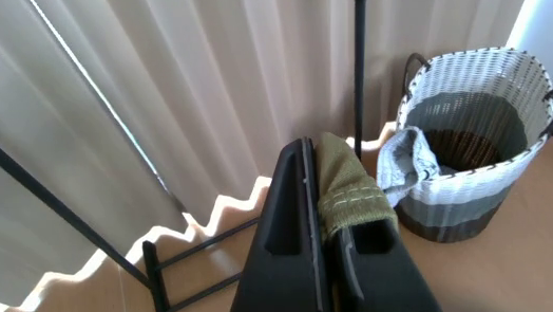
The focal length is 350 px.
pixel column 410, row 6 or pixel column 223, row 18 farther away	Pixel column 410, row 6.
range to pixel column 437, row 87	1.039 metres.
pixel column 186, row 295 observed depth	1.114 metres.
